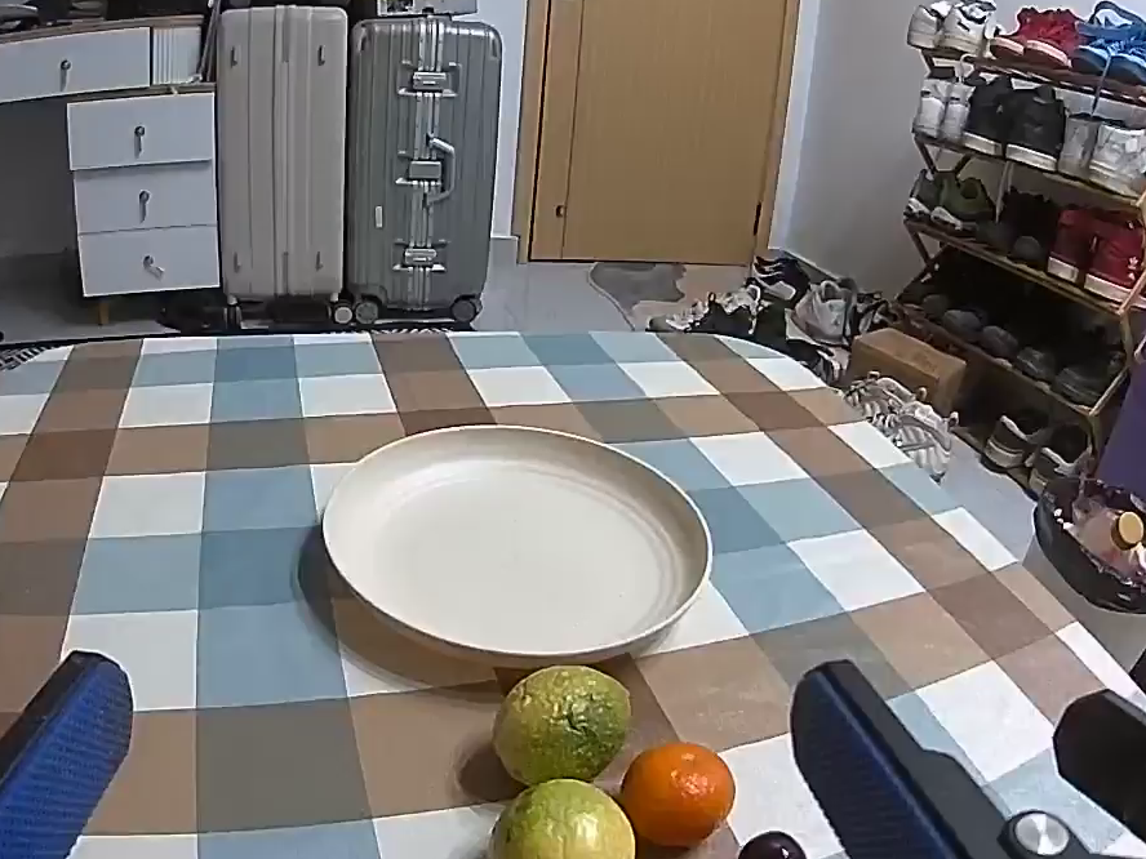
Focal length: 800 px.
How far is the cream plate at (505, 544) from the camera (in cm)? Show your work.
True size ≈ 22.4 cm
Edge pixels: (327, 545), (709, 545)
Apparent size = 709 − 327 = 382 px
Distance = focal length × true size ÷ apparent size = 800 × 22.4 ÷ 382 = 46.9 cm
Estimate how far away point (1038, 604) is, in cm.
44.0
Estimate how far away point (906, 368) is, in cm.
183.2
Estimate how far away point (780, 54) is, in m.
2.848
